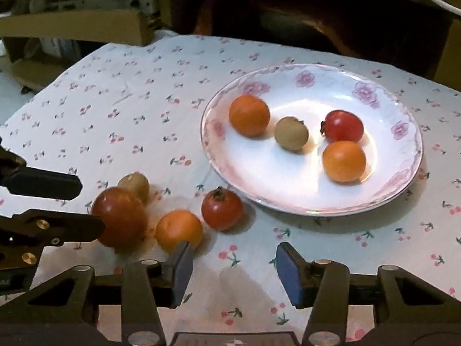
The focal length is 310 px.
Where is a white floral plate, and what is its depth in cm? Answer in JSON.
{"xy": [283, 180], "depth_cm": 23.4}
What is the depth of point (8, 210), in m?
0.227
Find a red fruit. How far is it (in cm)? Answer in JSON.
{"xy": [341, 126], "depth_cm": 23.7}
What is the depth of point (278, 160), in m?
0.248
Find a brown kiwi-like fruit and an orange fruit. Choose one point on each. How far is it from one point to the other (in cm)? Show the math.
Brown kiwi-like fruit: pixel (290, 131), depth ≈ 23.9 cm
Orange fruit: pixel (249, 113), depth ≈ 24.9 cm
Offset across the image ≈ 3.6 cm
Depth offset = 24.9 - 23.9 = 1.0 cm
Total distance = √(offset across the image² + depth offset²) = √(3.6² + 1.0²) = 3.7 cm
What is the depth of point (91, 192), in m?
0.242
